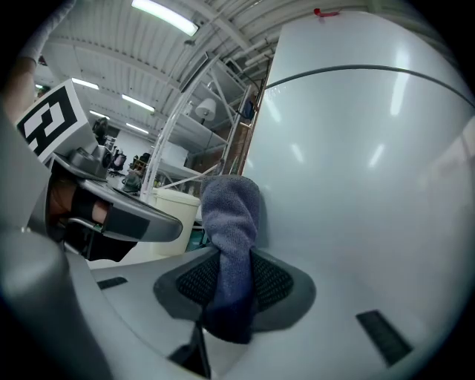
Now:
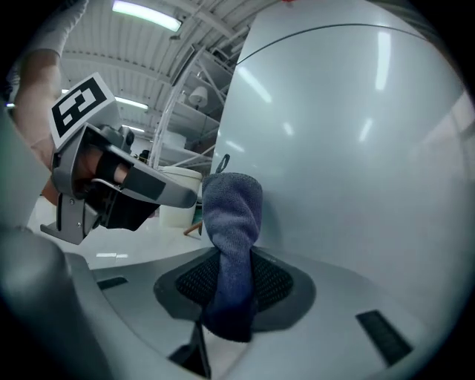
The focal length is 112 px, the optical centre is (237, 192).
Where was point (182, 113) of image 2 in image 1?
[187, 125]
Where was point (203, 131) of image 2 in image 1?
[207, 146]
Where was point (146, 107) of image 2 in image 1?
[153, 110]
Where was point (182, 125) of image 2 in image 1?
[185, 137]
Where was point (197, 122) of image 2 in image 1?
[202, 136]
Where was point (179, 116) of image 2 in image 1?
[183, 128]
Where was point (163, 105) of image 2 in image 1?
[170, 111]
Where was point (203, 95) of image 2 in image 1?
[211, 108]
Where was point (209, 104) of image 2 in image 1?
[216, 118]
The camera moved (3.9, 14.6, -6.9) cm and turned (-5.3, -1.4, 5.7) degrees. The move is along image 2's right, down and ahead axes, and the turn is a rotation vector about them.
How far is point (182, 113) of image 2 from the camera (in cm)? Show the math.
Same point in image 1: (187, 125)
Lens distortion: too large to triangulate
Depth ≈ 94.1 cm
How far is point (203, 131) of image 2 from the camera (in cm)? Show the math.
Same point in image 1: (207, 146)
Lens distortion: too large to triangulate
Depth ≈ 134.0 cm
